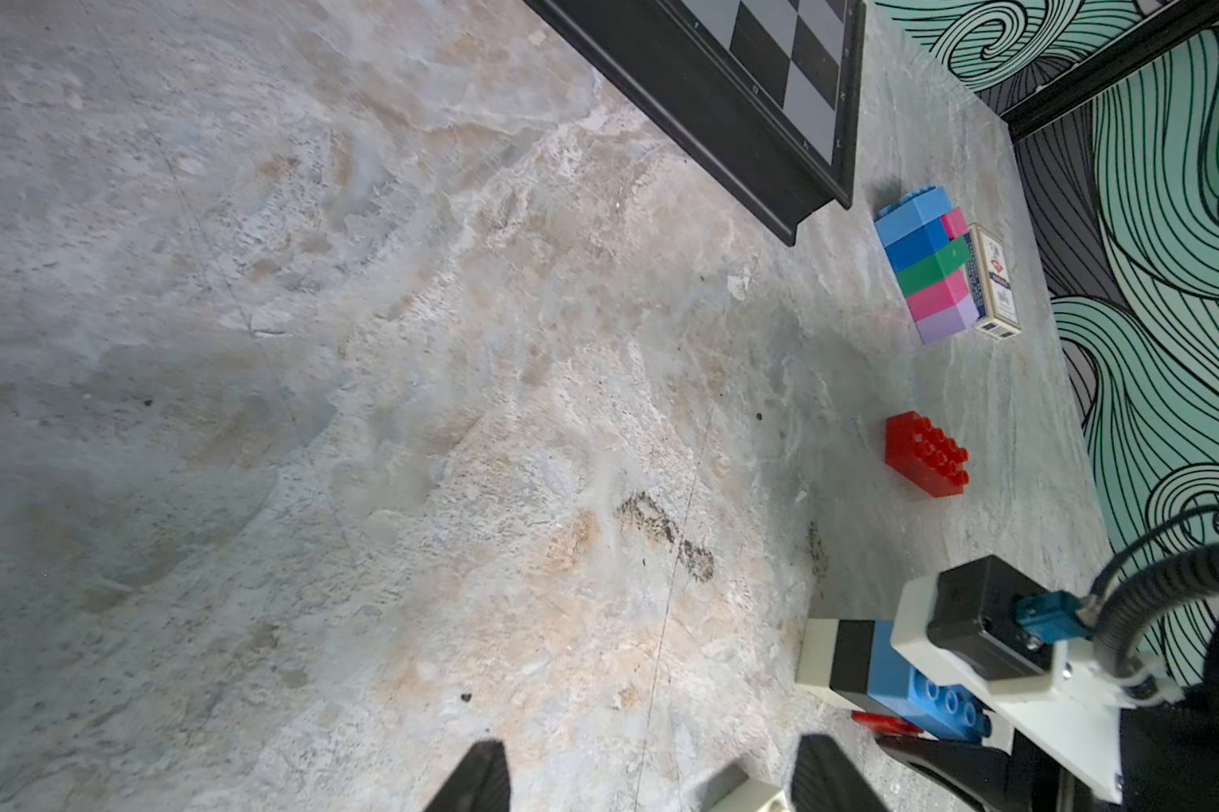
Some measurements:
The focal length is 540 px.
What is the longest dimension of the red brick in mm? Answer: 71 mm
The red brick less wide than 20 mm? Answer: No
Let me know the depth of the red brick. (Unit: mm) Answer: 346 mm
